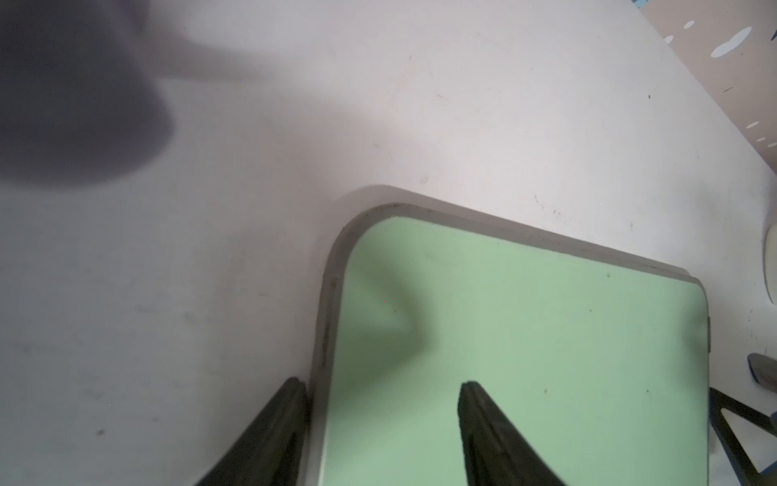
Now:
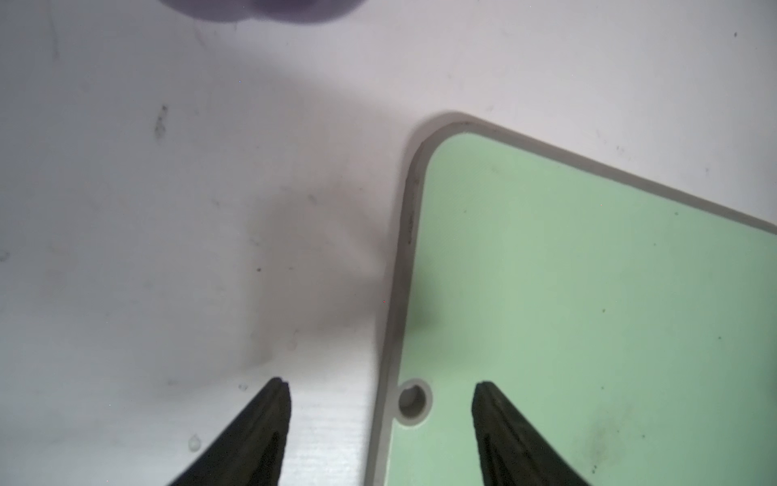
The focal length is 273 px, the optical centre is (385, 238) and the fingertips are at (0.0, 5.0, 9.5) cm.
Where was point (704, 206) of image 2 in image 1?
[633, 264]
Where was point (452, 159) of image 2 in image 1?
[379, 248]
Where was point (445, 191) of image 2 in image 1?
[370, 290]
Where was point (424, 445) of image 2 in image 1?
out of view
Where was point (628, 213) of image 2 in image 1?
[565, 282]
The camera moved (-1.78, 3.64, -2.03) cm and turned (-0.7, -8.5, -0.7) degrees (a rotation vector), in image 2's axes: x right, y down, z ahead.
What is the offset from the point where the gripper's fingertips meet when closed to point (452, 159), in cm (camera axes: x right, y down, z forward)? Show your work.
Match in image 1: (379, 248)
Lens distortion: small
With the camera's turn undone = (379, 248) rotated by (0.7, 8.5, 0.7) degrees = (420, 245)
Shift in y = 245 - 159 = 86 px
Pixels from centre = 245 - 238 = 7 px
Depth = (focal length × move down - pixels from centre × move ahead) / shift = (273 × 3.64 - 7 × (-2.03)) / 86 = (993.72 - (-14.21)) / 86 = 1007.93 / 86 = 11.7 cm
Right of the camera ≈ 2.9 cm
Down from the camera ≈ -3.2 cm
From the fingertips = (right, down, depth) - fingertips = (2.9, -3.2, 11.7) - (0.0, 5.0, 9.5) = (2.9, -8.2, 2.2) cm
Between the fingers? no
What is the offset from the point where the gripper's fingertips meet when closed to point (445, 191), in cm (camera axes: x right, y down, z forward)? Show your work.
Match in image 1: (370, 290)
Lens distortion: small
With the camera's turn undone = (370, 290) rotated by (0.7, 8.5, 0.7) degrees = (410, 287)
Shift in y = 287 - 191 = 96 px
Pixels from centre = 287 - 238 = 49 px
Depth = (focal length × move down - pixels from centre × move ahead) / shift = (273 × 3.64 - 49 × (-2.03)) / 96 = (993.72 - (-99.47)) / 96 = 1093.19 / 96 = 11.4 cm
Right of the camera = (x - centre x) × depth / focal length = (445 - 385) × 11.4 / 273 = 2.5 cm
Down from the camera = (y - centre y) × depth / focal length = (191 - 238) × 11.4 / 273 = -2.0 cm
From the fingertips = (right, down, depth) - fingertips = (2.5, -2.0, 11.4) - (0.0, 5.0, 9.5) = (2.5, -7.0, 1.9) cm
Between the fingers? no
